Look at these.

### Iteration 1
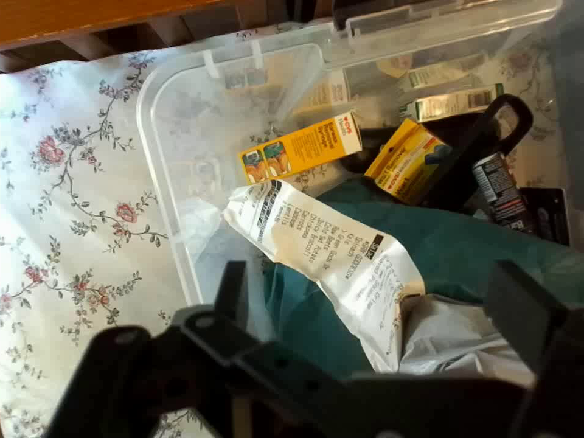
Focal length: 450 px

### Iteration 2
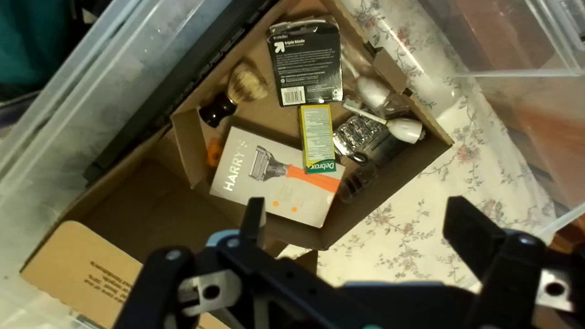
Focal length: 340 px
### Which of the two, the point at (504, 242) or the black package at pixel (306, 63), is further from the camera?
It's the black package at pixel (306, 63).

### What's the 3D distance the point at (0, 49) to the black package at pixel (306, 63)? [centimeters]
Roughly 33.1 centimeters.

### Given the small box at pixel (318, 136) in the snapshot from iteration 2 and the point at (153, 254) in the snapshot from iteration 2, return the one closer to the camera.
Pretty sure it's the point at (153, 254) in the snapshot from iteration 2.

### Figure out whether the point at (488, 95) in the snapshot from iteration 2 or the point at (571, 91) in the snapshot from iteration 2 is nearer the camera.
The point at (571, 91) in the snapshot from iteration 2 is the nearer one.

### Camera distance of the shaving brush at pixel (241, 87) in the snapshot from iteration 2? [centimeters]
It's about 47.6 centimeters away.

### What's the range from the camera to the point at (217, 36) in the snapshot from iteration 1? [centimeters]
Estimated at 51.9 centimeters.

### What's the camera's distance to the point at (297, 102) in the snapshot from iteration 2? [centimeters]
Roughly 50.2 centimeters.

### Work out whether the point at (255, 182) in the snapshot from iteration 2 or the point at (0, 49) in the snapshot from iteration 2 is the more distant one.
I think the point at (255, 182) in the snapshot from iteration 2.

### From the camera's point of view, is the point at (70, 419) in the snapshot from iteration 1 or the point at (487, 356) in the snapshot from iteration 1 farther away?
The point at (487, 356) in the snapshot from iteration 1.

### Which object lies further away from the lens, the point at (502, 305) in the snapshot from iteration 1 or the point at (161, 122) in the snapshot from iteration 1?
The point at (161, 122) in the snapshot from iteration 1 is more distant.

